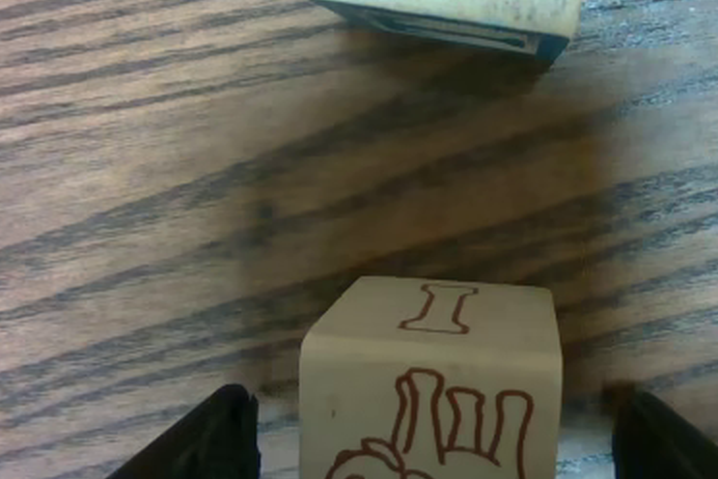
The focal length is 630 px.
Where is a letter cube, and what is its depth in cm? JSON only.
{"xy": [429, 366], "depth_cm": 7.3}
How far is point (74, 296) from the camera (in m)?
0.108
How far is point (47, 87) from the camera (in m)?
0.104
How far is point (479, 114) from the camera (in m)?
0.096
